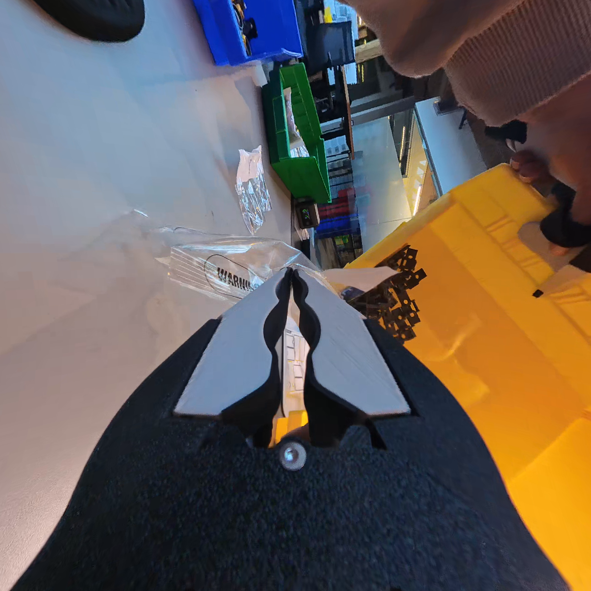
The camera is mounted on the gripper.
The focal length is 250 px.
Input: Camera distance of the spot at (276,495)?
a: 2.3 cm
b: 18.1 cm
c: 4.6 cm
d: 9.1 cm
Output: c
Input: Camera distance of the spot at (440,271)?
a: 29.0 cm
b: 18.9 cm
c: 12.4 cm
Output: a
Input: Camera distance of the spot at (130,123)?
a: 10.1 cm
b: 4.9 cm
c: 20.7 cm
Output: c
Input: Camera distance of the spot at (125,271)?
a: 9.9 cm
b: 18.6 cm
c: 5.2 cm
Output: b
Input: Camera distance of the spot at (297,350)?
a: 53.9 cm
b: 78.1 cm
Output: a
